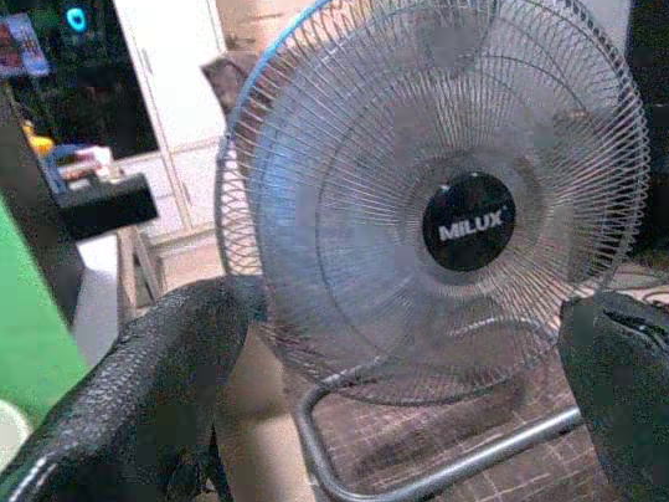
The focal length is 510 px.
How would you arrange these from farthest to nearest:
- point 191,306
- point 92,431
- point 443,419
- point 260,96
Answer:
point 443,419 → point 260,96 → point 191,306 → point 92,431

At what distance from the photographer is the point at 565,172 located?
1.417 ft

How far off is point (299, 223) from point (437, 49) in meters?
0.165

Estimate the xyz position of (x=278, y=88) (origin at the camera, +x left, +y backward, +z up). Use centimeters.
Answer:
(3.9, -36.4, 11.4)

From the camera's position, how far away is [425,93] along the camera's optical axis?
0.381 metres

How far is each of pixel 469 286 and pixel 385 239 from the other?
0.101m

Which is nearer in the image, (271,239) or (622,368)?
(622,368)

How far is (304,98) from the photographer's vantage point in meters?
0.367

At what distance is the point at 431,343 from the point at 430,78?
23.9 centimetres

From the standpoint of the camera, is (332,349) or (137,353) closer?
(137,353)

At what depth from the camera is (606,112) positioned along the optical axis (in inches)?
16.35

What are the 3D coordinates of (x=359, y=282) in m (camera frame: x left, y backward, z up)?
(-0.021, -0.420, -0.026)

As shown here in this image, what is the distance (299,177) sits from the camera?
0.383m

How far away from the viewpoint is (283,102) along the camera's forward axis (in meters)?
0.367

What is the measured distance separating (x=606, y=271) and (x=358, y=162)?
26.8 cm

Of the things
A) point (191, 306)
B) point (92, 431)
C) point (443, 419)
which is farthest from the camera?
point (443, 419)

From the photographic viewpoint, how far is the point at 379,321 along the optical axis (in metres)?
0.443

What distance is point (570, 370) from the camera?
92mm

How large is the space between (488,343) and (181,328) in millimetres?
461

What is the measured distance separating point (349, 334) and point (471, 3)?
0.279 metres

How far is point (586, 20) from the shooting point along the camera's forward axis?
1.275ft

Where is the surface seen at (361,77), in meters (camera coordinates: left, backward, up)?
(-0.020, -0.370, 0.125)

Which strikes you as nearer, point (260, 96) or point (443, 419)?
point (260, 96)
